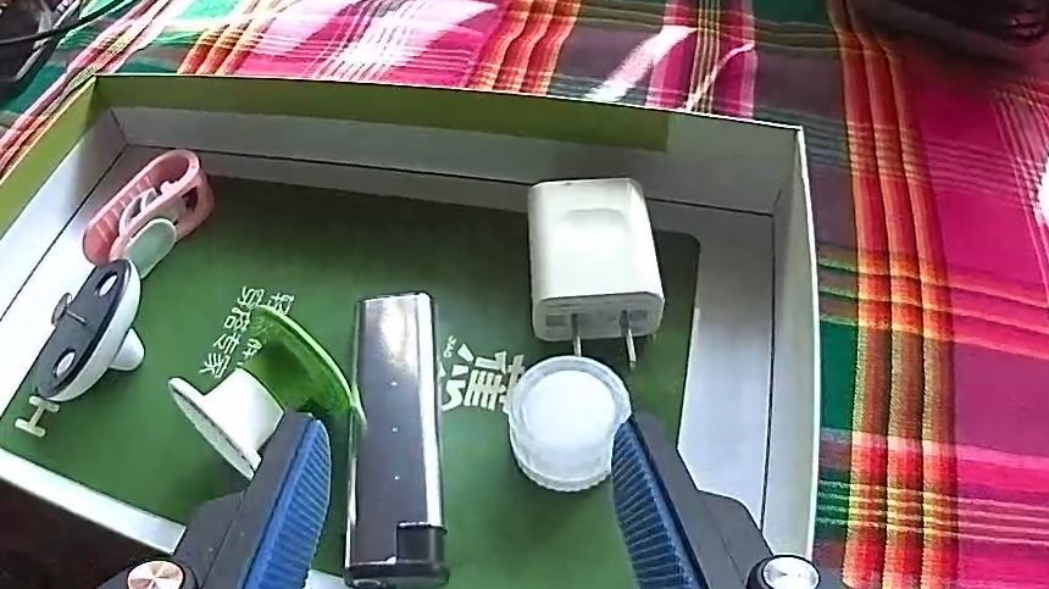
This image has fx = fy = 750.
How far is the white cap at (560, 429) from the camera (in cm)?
17.1
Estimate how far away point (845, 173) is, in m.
0.230
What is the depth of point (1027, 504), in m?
0.145
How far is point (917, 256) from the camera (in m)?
0.202
